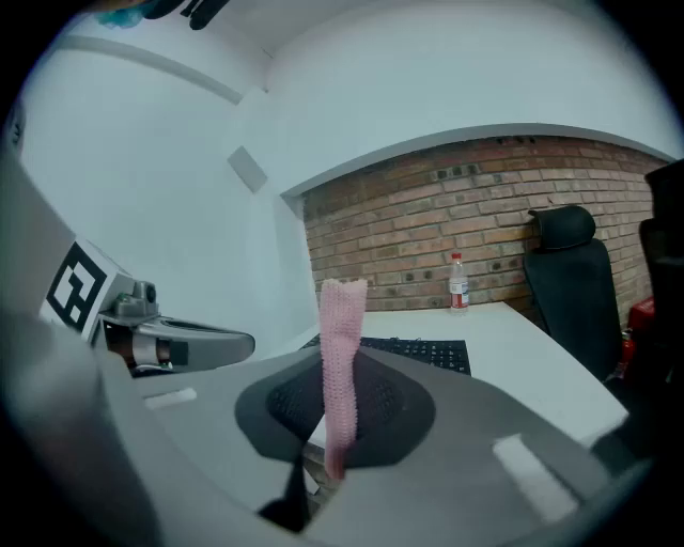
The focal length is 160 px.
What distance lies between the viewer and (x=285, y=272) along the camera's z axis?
769 mm

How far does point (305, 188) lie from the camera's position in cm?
78.4

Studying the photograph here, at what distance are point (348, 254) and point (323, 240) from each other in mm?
169

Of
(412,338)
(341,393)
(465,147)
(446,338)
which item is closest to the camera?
(341,393)

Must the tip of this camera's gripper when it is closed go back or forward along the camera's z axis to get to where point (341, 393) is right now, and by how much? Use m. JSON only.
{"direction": "back", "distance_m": 0.023}

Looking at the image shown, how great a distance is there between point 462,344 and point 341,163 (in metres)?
0.741

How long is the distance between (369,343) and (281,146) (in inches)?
40.46

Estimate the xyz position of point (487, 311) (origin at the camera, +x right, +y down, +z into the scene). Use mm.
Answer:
(528, 155, 456)

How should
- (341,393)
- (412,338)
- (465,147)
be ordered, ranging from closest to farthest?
(341,393) → (412,338) → (465,147)

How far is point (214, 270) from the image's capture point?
0.538 meters

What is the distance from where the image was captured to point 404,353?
0.330 m

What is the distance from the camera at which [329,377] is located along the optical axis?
0.277 feet

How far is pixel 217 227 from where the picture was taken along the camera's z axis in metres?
0.568

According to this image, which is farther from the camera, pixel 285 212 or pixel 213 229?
pixel 285 212

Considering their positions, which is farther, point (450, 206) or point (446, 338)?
point (450, 206)

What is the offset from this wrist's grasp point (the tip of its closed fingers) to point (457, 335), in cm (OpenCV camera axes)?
(33.2, 13.6, 26.9)

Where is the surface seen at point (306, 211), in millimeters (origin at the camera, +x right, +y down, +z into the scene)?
(-205, -334, 898)

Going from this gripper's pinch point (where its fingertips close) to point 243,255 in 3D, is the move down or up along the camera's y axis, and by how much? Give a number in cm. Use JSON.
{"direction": "up", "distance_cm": 10.9}

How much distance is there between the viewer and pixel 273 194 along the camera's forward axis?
752 millimetres

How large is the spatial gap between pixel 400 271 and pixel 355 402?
2.139ft

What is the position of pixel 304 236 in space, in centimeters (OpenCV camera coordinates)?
(-21.4, -18.2, 90.0)

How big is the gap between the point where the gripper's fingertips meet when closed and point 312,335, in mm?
532

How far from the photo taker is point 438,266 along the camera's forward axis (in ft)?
1.997

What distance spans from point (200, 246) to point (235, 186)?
34.0 centimetres

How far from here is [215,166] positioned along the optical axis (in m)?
0.563

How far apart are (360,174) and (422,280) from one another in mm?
578
